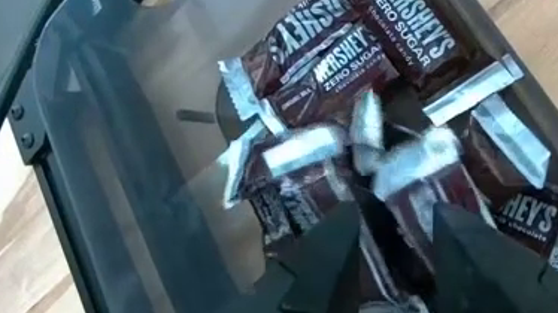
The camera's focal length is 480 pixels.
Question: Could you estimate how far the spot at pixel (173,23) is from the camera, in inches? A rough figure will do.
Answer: 10 in

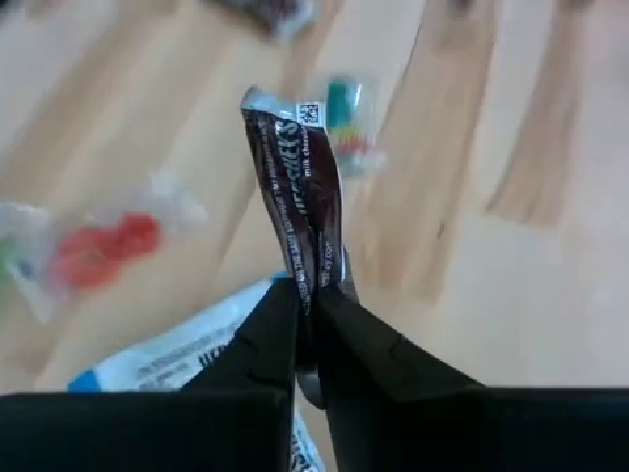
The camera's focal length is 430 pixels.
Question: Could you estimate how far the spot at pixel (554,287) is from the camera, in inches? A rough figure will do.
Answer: 7 in

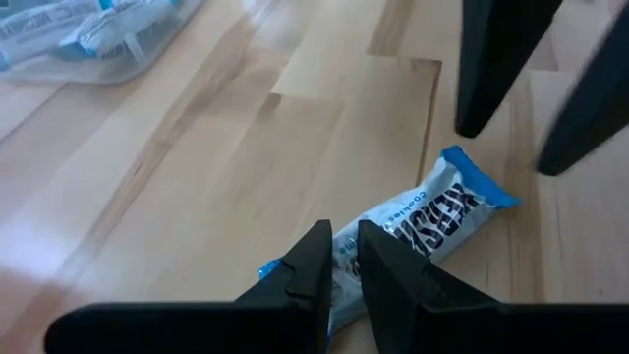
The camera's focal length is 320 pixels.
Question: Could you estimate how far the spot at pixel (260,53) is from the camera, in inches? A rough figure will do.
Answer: 7 in

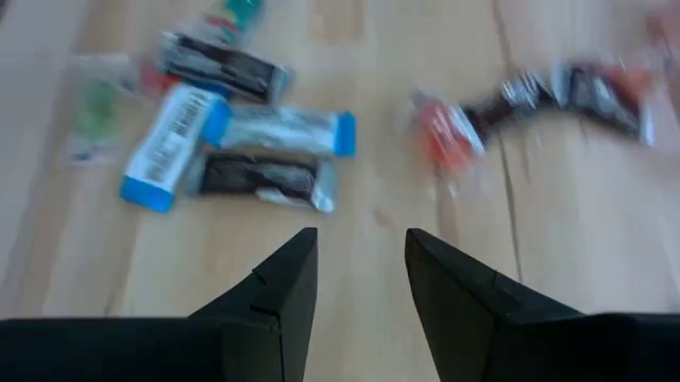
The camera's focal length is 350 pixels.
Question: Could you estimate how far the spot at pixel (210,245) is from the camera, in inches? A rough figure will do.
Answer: 8 in

